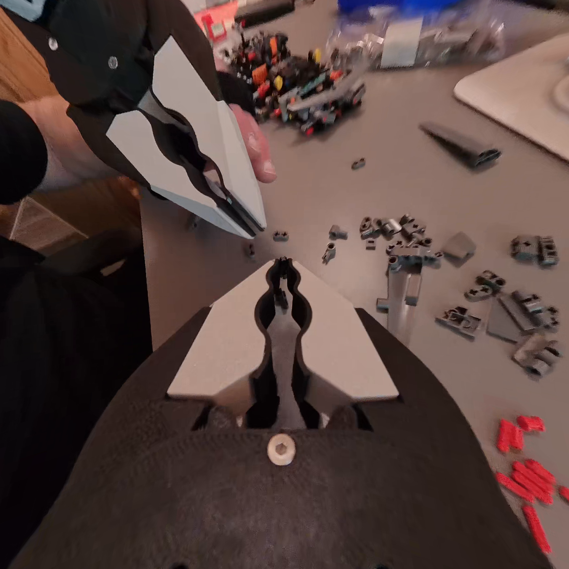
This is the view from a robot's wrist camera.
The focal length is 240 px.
(1) So how far away from us is point (385, 6) in this picture? I need it in mm.
Solution: Roughly 356 millimeters from the viewpoint.
(2) What is the Euclidean distance between point (203, 305) and point (301, 2)? I need it in mm.
Solution: Roughly 706 millimeters in a straight line.
(3) What distance is point (312, 323) from the camera at? I need it in mm.
Solution: It's roughly 87 millimeters from the lens.
(4) What is the depth value of point (549, 450)? I need it in mm.
Solution: The camera is 126 millimeters from point (549, 450).
(5) Give me the depth of point (301, 2). I need it in mm.
Solution: Looks like 515 millimeters.
